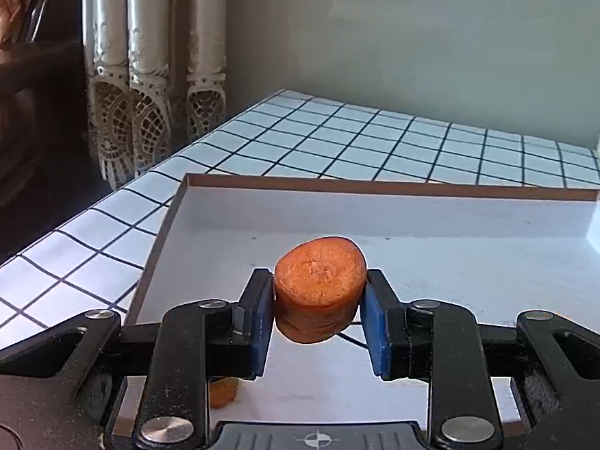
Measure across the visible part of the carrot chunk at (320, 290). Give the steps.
Physical size ≈ 3.1 cm
Opposite edges: (320, 238), (320, 342)
Size in pixels = 342 - 238 = 104 px
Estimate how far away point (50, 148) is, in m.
0.70
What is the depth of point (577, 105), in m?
0.60
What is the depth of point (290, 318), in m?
0.14
